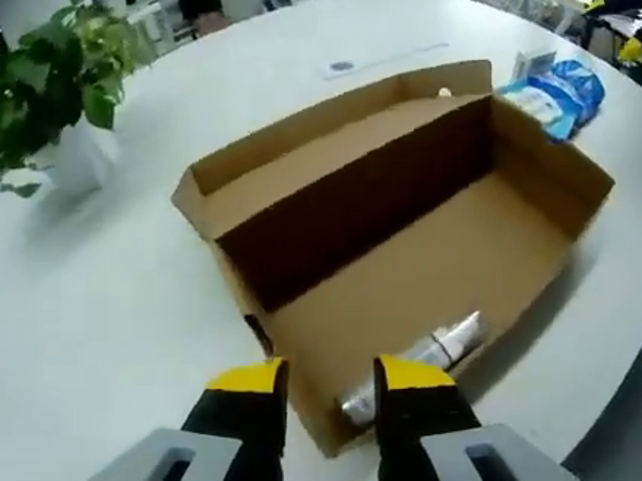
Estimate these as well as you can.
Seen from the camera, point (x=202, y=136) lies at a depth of 43.1 centimetres.
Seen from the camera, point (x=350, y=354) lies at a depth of 22.8 centimetres.
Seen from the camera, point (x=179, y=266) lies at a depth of 30.4 centimetres.
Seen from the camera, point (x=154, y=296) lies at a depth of 28.9 centimetres.
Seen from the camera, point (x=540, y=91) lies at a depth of 33.2 centimetres.
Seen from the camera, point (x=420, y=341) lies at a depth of 20.2 centimetres.
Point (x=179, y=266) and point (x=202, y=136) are 22.8 centimetres apart.
